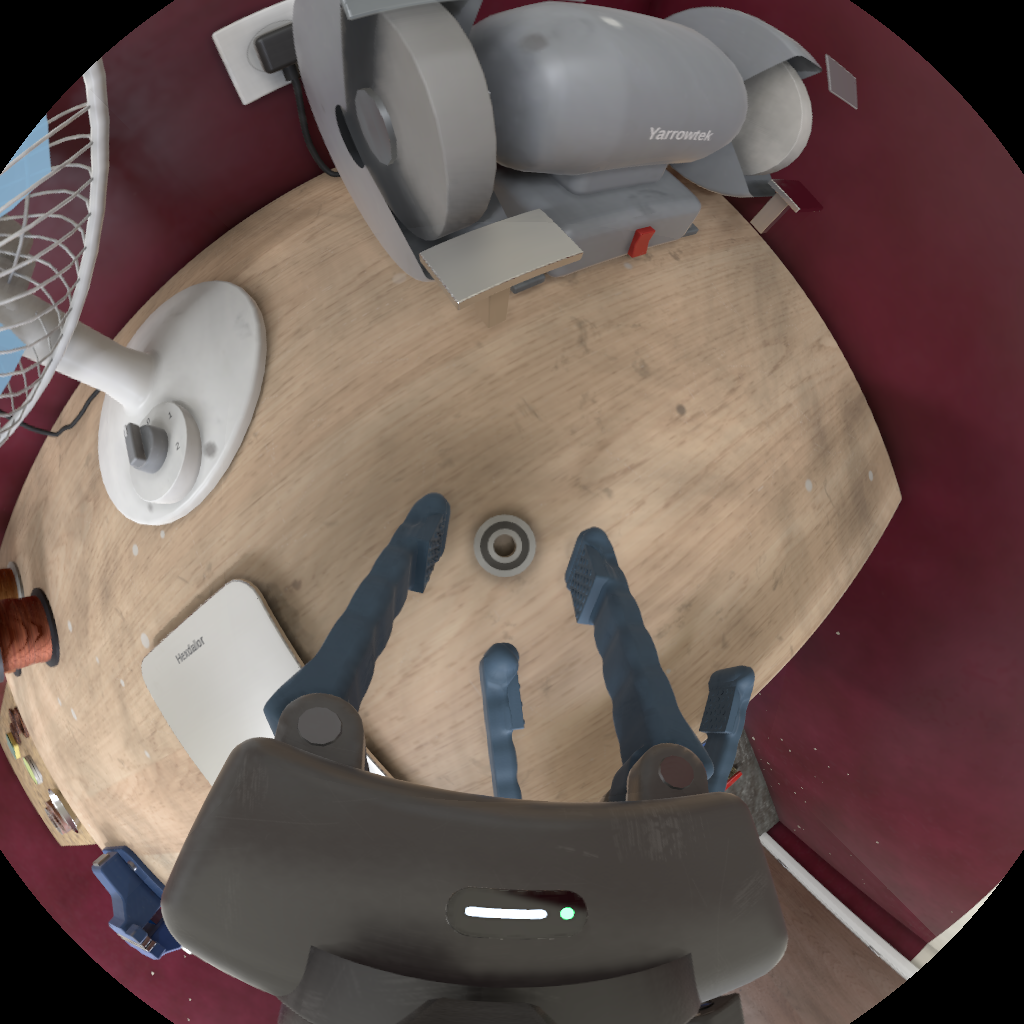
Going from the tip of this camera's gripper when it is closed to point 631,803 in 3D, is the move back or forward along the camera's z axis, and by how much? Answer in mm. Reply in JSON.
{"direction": "back", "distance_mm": 127}

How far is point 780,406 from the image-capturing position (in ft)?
0.792

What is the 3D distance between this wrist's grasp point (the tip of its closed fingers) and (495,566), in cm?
3.5

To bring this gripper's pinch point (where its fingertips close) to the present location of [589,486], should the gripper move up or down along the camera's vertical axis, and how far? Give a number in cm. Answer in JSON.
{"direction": "up", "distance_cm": 3.0}

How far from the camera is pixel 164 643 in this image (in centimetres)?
17.4

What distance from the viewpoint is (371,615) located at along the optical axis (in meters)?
0.096

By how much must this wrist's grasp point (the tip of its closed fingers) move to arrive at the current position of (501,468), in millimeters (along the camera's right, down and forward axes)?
(-5, -41, 43)

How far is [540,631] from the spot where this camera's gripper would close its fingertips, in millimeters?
73

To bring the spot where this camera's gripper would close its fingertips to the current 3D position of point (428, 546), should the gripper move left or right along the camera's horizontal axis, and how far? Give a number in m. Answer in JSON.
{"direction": "left", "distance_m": 0.030}

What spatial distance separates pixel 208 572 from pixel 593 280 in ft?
1.155

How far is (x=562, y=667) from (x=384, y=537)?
13.5cm

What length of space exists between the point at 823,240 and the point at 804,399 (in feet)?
0.628

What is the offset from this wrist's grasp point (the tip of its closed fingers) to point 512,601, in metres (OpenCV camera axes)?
(0.001, 0.039, 0.040)

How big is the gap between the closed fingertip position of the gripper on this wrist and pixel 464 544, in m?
0.048

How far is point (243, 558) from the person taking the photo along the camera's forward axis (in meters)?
0.202

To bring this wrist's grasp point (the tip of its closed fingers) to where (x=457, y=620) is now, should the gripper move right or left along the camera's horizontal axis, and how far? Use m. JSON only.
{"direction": "left", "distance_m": 0.032}

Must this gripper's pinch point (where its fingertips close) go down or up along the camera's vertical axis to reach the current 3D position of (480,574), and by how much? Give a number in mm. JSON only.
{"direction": "down", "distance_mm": 22}

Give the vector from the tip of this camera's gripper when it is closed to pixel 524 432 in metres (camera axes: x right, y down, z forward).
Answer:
(0.009, -0.063, 0.046)

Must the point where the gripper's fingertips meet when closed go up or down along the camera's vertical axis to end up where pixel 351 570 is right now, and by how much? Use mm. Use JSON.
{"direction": "down", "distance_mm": 21}

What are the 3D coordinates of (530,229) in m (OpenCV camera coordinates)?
(0.008, -0.119, 0.124)
